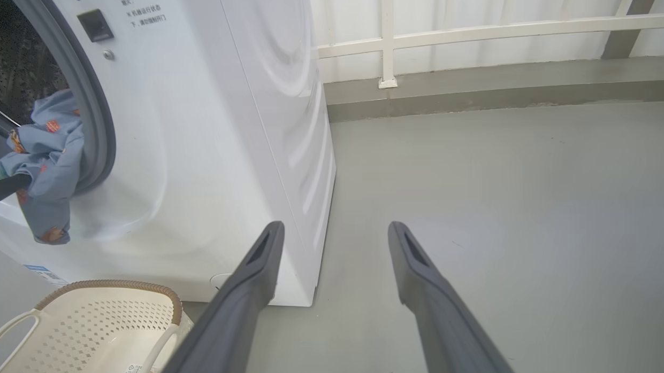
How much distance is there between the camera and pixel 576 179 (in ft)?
1.924

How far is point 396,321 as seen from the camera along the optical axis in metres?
0.416

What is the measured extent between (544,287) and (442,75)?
2.666 feet

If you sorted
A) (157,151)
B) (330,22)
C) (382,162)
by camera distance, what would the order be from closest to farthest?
(157,151) < (382,162) < (330,22)

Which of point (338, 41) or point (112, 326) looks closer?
point (112, 326)

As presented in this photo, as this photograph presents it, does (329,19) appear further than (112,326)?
Yes

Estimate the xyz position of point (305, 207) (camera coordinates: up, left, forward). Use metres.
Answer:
(-0.035, 0.042, 0.421)

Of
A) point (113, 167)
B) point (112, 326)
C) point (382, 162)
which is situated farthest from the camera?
point (382, 162)

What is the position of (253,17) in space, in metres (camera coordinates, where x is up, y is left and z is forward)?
(0.169, 0.078, 0.257)

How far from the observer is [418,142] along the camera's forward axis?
2.624ft

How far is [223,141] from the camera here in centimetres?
23.4

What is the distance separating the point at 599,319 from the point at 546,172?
0.362 m

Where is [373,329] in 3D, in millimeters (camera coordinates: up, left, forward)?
(-227, -65, 411)

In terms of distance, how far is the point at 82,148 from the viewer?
279mm

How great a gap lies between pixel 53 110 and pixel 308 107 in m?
0.344

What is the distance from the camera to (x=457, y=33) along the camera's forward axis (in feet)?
2.759

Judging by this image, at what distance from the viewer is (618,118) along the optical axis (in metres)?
0.734

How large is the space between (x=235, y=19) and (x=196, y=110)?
0.088 m

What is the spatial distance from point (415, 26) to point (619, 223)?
77.4cm

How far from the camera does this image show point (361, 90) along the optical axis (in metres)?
0.966

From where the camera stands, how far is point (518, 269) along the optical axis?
449 millimetres

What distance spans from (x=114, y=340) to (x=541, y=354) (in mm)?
704
